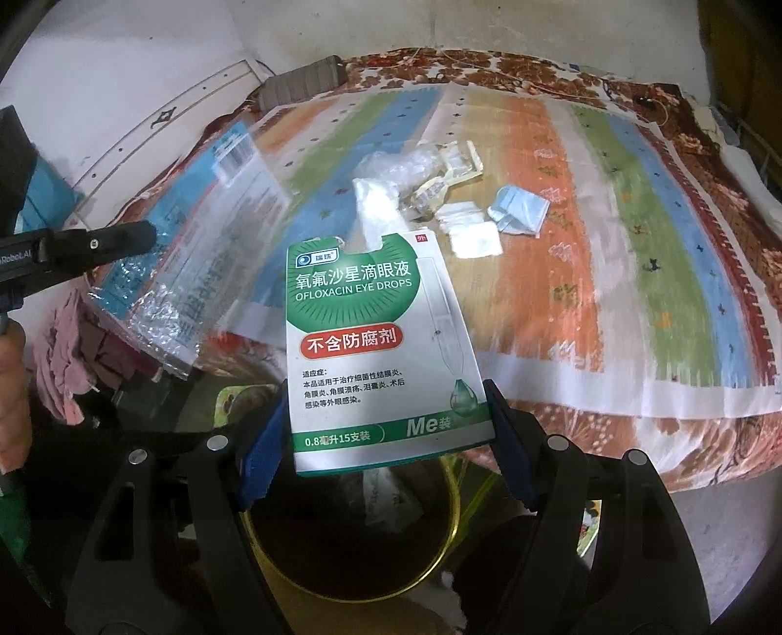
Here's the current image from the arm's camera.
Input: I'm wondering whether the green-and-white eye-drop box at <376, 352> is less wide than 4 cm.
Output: no
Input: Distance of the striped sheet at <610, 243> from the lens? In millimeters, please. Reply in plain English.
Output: The striped sheet at <610, 243> appears at a camera distance of 318 mm.
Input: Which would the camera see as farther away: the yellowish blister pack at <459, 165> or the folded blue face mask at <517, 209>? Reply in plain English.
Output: Of the yellowish blister pack at <459, 165> and the folded blue face mask at <517, 209>, the one sitting further away is the yellowish blister pack.
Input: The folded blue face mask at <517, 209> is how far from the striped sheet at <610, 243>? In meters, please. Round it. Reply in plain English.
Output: Straight-line distance, the striped sheet at <610, 243> to the folded blue face mask at <517, 209>: 0.15 m.
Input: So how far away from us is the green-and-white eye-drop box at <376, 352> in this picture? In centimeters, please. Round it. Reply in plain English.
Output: The camera is separated from the green-and-white eye-drop box at <376, 352> by 11 cm.
